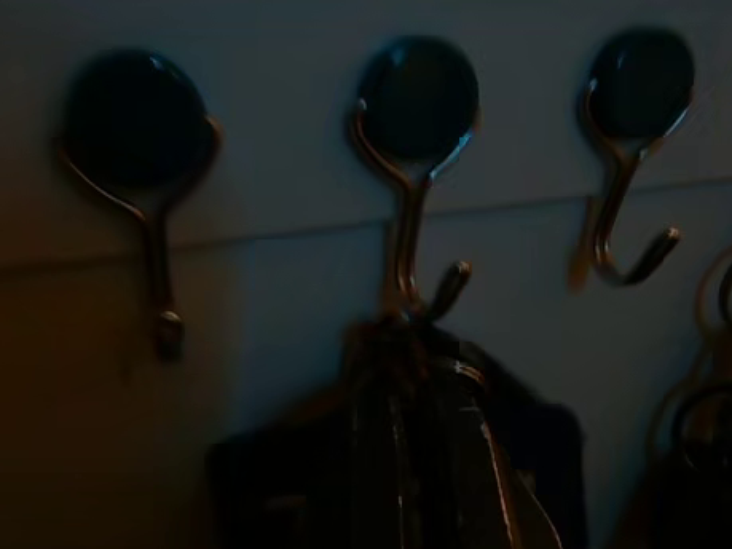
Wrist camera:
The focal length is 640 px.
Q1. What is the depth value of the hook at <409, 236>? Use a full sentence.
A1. The range from the camera to the hook at <409, 236> is 118 mm.

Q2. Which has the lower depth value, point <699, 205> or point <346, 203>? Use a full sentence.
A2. Between point <346, 203> and point <699, 205>, the nearer to the camera turns out to be point <346, 203>.

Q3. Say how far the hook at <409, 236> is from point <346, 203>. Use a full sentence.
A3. Point <346, 203> lies at a distance from the hook at <409, 236> of about 14 mm.

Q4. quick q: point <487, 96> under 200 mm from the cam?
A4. Yes

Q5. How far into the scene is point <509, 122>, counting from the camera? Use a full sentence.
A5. The camera depth at point <509, 122> is 120 mm.

